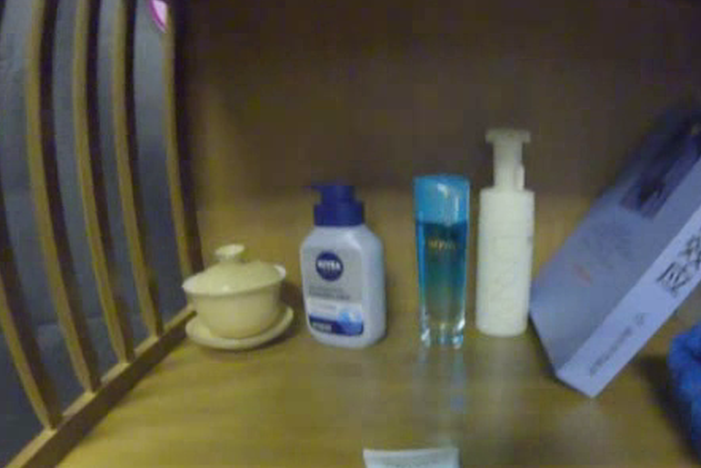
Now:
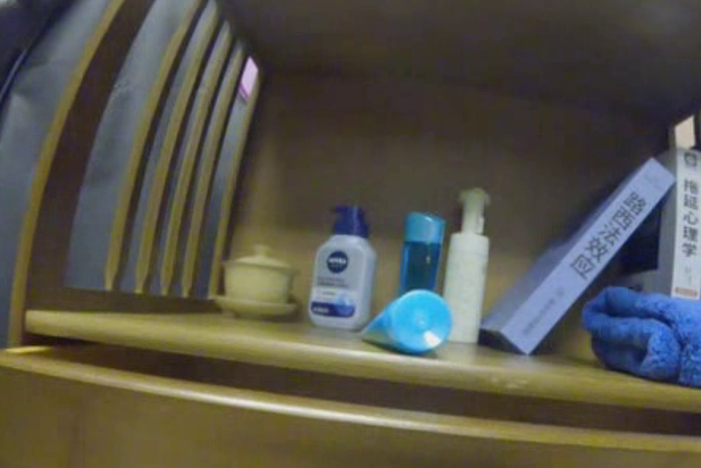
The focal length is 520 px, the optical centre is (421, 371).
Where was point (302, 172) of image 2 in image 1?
[260, 121]
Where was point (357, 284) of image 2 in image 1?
[361, 294]
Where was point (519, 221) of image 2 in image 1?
[572, 153]
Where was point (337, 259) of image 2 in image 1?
[327, 262]
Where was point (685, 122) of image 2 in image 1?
out of view
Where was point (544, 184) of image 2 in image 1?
[603, 98]
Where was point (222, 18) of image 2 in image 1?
out of view
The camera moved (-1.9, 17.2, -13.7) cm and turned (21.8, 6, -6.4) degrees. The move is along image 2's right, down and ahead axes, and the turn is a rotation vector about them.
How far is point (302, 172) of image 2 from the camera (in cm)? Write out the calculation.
In image 1: (260, 121)
Lens distortion: too large to triangulate
Depth by eye ≈ 57.9 cm
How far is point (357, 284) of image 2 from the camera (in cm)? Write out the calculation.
In image 1: (361, 294)
Lens distortion: too large to triangulate
Depth by eye ≈ 50.2 cm
